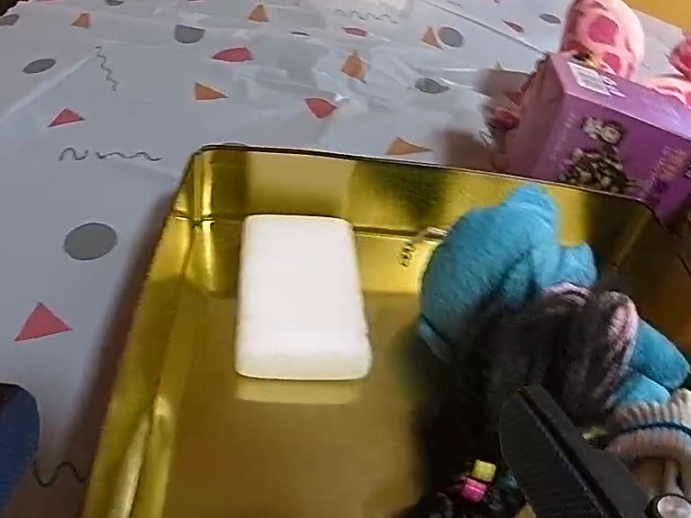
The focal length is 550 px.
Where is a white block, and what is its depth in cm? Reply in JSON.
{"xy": [301, 309], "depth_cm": 25.0}
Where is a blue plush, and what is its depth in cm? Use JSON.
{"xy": [508, 255], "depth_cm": 22.7}
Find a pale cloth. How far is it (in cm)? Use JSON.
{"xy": [94, 102], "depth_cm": 41.9}
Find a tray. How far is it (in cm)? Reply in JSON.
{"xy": [139, 408], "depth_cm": 21.1}
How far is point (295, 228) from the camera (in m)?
0.29
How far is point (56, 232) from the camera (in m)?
0.31
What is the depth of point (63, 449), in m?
0.21
